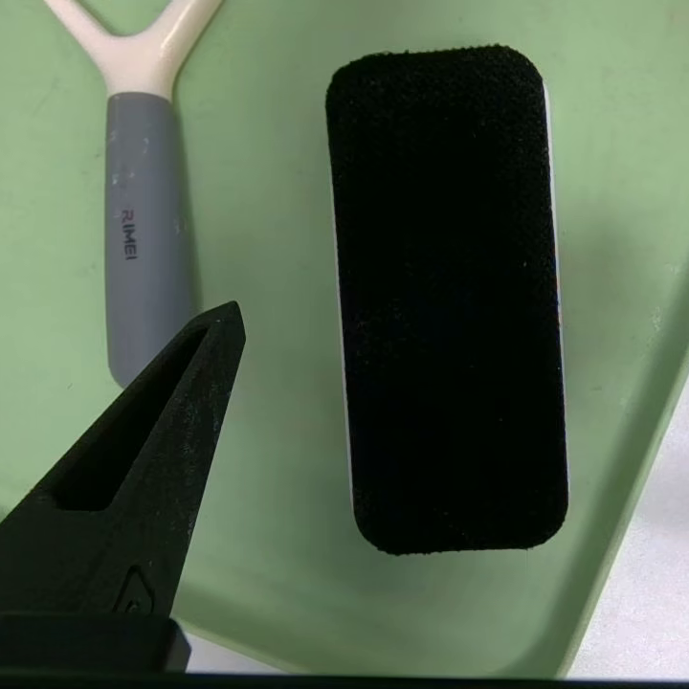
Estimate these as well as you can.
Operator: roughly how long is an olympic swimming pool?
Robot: 50 metres
Operator: Length of the straight line joining the thing at pixel (447, 190) and the grey handle at pixel (137, 240) (centimeters)? Answer in JSON.
Robot: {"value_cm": 8.5}
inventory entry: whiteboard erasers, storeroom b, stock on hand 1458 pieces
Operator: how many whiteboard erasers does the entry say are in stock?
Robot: the entry lists 1458 pieces in stock.
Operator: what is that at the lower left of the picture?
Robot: it's a black, pointed gripper finger with a slot in it.
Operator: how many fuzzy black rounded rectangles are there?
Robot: there is one.
Operator: What's the physical length of the thing at pixel (447, 190) (centimeters)? Answer in JSON.
Robot: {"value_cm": 12.7}
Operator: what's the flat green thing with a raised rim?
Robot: a green tray
Operator: For my lab report, what is the width of the thing at pixel (447, 190) (centimeters)? Answer in JSON.
Robot: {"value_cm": 5.5}
